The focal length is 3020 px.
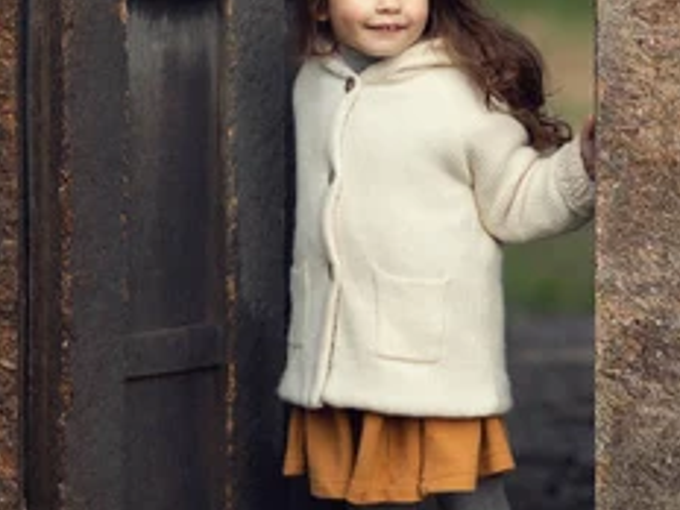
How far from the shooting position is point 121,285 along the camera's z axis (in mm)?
5281

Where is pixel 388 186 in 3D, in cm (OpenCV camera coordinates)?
(8, -12, 521)

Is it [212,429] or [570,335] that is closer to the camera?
[212,429]

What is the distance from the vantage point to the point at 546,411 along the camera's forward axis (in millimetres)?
9117

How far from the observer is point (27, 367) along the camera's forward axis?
5.23 metres

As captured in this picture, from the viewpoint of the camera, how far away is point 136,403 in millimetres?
5354

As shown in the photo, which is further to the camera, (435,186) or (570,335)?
(570,335)

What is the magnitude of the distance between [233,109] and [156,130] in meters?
0.16

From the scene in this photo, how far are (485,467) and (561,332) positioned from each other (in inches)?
210

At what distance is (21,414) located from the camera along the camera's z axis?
206 inches

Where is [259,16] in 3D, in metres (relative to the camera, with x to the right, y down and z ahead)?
(-0.15, -0.43, 5.49)

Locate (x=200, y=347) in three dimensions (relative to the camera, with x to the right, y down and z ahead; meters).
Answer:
(-0.25, 0.17, 5.44)

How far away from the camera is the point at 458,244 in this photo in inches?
206

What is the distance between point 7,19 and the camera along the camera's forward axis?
5.13 meters

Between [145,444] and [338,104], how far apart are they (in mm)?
698

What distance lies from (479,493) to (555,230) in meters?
0.52

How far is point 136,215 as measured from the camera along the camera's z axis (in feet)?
17.5

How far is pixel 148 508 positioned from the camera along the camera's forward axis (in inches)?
212

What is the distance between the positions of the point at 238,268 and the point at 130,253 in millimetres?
255

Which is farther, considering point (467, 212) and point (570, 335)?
point (570, 335)

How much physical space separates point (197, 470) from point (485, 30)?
956 mm
